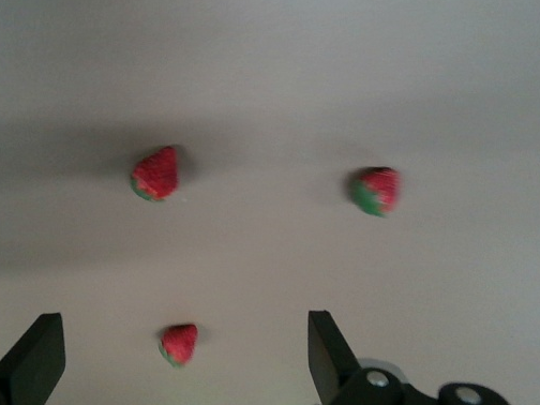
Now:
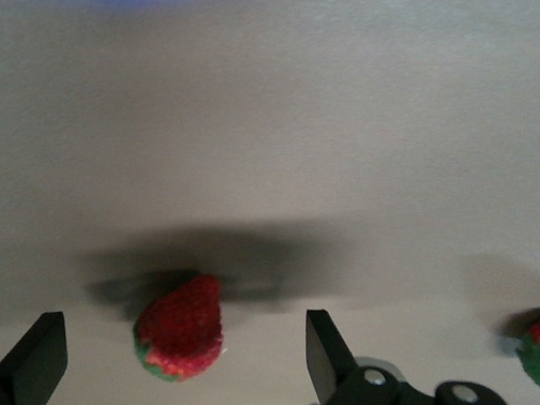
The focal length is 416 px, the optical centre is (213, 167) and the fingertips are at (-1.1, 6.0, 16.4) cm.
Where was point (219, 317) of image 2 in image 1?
[175, 169]
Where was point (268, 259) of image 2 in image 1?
[202, 137]
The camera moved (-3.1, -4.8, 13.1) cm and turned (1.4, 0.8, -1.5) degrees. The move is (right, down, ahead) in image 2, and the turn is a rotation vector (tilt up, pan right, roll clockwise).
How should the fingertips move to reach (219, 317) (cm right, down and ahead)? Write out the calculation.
Match in image 1: (175, 169)
Lens distortion: small
Corrected for the turn = (175, 169) rotated by (-1.4, -0.8, 1.5) degrees = (169, 178)
Parallax in y = 178 − 317 = -139 px
Pixels from centre = 178 − 167 = 11 px
Depth = (focal length × move down − pixels from centre × move ahead) / parallax = (416 × (-4.8) − 11 × 13.1) / (-139) = (-1996.8 − 144.1) / (-139) = -2140.9 / (-139) = 15.4 cm
Right of the camera = (x − centre x) × depth / focal length = (219 − 213) × 15.4 / 416 = 0.2 cm
Down from the camera = (y − centre y) × depth / focal length = (317 − 167) × 15.4 / 416 = 5.6 cm
From the fingertips = (right, down, depth) − fingertips = (0.2, 5.6, 15.4) − (-1.1, 6.0, 16.4) = (1.3, -0.4, -1.0) cm
Is that point where the fingertips would close? yes
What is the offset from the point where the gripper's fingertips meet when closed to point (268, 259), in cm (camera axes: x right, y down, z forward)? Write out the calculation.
Match in image 1: (202, 137)
Lens distortion: small
Corrected for the turn = (202, 137) rotated by (-1.4, -0.8, 1.5) degrees = (197, 147)
Parallax in y = 147 − 259 = -112 px
Pixels from centre = 147 − 167 = -20 px
Depth = (focal length × move down − pixels from centre × move ahead) / parallax = (416 × (-4.8) − (-20) × 13.1) / (-112) = (-1996.8 − (-262)) / (-112) = -1734.8 / (-112) = 15.5 cm
Right of the camera = (x − centre x) × depth / focal length = (268 − 213) × 15.5 / 416 = 2.0 cm
Down from the camera = (y − centre y) × depth / focal length = (259 − 167) × 15.5 / 416 = 3.4 cm
From the fingertips = (right, down, depth) − fingertips = (2.0, 3.4, 15.5) − (-1.1, 6.0, 16.4) = (3.1, -2.6, -0.9) cm
Is that point where the fingertips would close? no
